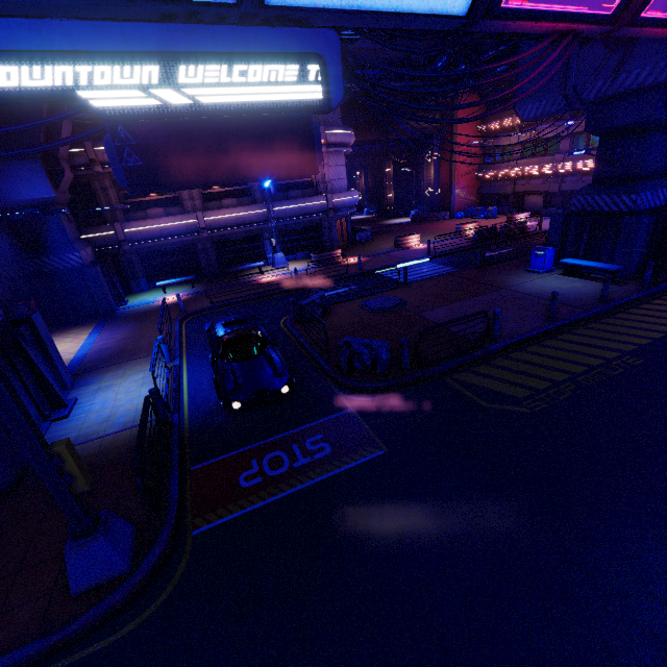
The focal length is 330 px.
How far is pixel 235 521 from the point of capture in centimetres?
637

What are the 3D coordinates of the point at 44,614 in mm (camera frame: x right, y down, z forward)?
(-4407, 4280, 5082)

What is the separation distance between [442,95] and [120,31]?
28.3m

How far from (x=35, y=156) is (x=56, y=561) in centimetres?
1919

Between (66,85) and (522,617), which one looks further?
(522,617)

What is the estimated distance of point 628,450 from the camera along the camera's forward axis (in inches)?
268

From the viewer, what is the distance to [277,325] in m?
15.3

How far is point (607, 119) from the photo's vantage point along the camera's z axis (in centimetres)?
1449

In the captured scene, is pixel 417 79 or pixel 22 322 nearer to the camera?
pixel 22 322

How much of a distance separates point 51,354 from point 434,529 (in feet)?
40.8

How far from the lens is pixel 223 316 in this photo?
57.2 ft

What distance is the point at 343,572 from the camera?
209 inches

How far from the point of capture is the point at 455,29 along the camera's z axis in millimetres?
7703

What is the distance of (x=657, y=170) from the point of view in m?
14.6

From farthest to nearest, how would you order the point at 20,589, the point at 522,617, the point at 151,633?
the point at 20,589 → the point at 151,633 → the point at 522,617

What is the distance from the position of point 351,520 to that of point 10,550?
630 centimetres

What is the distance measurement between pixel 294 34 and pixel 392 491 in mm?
7445

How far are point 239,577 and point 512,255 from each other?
2285 cm

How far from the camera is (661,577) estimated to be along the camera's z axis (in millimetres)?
4754

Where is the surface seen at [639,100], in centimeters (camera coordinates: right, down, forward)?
(1227, -934, 1338)

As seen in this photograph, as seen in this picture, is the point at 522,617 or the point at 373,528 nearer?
the point at 522,617

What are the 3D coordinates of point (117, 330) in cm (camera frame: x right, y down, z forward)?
(-1082, -13, 1669)

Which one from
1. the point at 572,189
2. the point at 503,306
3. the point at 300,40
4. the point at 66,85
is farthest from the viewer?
the point at 572,189
